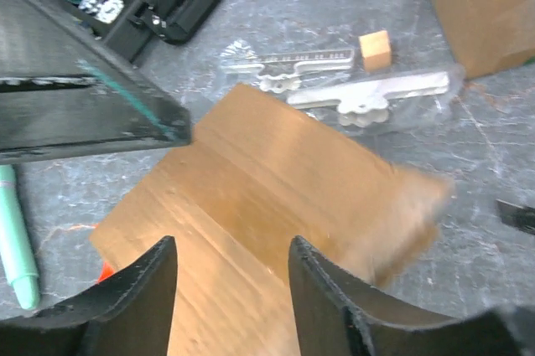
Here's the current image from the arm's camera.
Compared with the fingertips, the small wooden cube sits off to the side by 5.2 inches right.
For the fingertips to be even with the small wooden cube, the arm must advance 9.6 inches.
